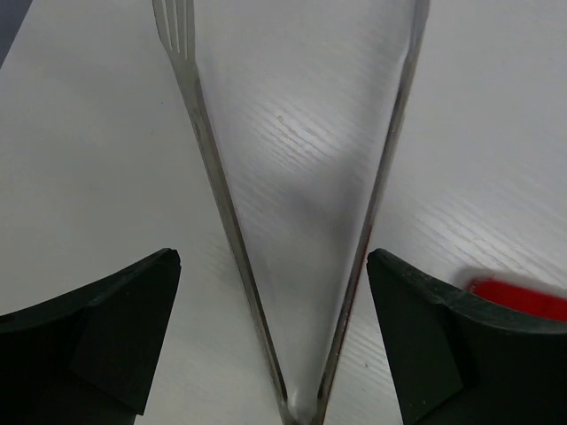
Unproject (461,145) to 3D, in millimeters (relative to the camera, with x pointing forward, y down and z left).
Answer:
(188, -39, -95)

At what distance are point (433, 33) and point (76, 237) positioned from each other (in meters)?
0.239

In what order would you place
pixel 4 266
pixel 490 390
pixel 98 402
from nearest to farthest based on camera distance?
pixel 490 390 < pixel 98 402 < pixel 4 266

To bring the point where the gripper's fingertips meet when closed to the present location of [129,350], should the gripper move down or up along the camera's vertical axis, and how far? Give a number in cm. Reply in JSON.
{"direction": "down", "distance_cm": 2.2}

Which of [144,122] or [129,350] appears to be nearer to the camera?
[129,350]

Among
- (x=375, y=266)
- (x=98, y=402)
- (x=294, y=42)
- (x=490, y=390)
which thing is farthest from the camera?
(x=294, y=42)

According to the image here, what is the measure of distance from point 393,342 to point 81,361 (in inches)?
3.33

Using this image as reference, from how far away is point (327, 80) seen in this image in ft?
0.628

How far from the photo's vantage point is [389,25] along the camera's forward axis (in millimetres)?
186

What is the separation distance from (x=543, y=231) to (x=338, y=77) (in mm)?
140

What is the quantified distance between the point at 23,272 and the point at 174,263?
0.147 m

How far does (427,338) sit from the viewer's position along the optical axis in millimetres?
81

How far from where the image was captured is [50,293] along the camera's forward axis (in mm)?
219

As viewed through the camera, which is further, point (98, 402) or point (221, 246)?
point (221, 246)

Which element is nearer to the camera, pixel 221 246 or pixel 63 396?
pixel 63 396

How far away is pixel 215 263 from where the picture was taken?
20.6 centimetres

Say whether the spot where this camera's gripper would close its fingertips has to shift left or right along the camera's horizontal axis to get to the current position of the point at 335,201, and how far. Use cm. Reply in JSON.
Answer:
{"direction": "right", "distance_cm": 3.4}

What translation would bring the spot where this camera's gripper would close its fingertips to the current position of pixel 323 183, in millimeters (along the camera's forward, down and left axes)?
(47, -35, -27)

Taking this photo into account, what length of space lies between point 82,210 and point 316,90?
15.8cm

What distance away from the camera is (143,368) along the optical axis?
0.354 ft

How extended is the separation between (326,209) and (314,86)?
0.069m

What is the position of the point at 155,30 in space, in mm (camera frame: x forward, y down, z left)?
(198, -108, 75)

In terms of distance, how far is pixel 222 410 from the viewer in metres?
0.213

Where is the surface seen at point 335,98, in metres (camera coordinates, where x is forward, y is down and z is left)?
(0.192, -0.066, -0.027)

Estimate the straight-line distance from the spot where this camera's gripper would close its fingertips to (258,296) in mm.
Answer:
64

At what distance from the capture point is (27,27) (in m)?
0.205

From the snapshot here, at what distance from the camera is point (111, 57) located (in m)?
0.202
